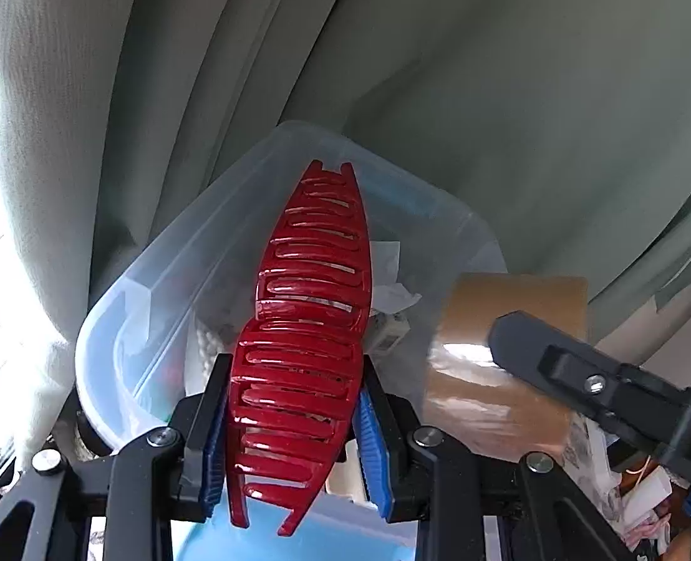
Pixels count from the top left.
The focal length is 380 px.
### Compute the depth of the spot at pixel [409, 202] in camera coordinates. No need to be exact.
37 cm from the camera.

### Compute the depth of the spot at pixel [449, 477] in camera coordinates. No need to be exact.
7 cm from the camera.

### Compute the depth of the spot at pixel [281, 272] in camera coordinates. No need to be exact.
12 cm from the camera.

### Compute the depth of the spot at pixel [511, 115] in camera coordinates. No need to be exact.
36 cm from the camera.

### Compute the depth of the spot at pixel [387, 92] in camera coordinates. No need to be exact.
38 cm from the camera.

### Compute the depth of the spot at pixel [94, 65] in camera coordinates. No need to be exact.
11 cm from the camera.

